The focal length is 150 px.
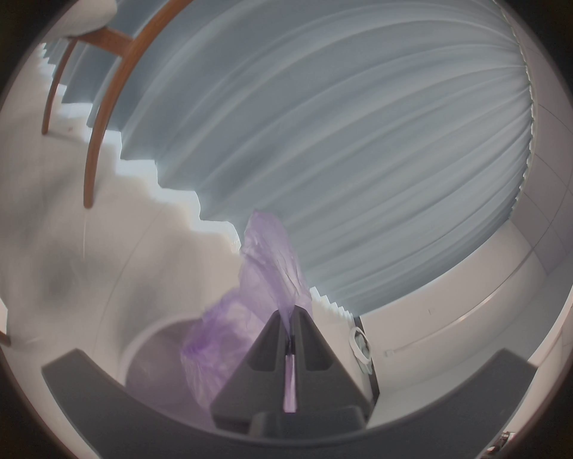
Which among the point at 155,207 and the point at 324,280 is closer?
the point at 155,207

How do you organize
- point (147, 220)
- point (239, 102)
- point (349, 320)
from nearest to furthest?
point (239, 102) → point (147, 220) → point (349, 320)

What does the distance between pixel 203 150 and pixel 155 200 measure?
23.9 cm

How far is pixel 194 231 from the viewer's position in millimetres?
519

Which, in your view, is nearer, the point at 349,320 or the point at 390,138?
the point at 390,138

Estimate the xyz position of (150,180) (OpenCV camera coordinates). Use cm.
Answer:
(-48.1, -17.7, 42.3)

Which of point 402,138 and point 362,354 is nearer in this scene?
point 402,138

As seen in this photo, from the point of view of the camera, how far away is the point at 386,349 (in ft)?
4.28

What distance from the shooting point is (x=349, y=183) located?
1.662 ft

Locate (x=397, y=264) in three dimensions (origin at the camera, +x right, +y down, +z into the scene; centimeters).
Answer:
(80.0, 25.0, 96.1)

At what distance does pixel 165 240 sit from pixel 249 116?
17.25 inches

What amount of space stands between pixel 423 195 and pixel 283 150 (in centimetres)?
72.1

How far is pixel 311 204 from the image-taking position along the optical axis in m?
0.56

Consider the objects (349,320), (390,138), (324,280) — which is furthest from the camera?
(349,320)

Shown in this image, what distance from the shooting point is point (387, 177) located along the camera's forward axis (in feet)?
1.87

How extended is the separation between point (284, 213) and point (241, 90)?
0.42m

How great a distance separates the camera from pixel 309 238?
71.6 centimetres

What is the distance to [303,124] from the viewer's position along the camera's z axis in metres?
0.40

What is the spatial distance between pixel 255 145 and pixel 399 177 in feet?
1.96

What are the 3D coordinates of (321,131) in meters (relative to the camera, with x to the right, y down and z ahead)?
(0.094, -0.265, 0.369)

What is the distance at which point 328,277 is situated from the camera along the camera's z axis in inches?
39.48

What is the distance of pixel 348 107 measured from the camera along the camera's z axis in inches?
13.38

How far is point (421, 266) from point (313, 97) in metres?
1.46
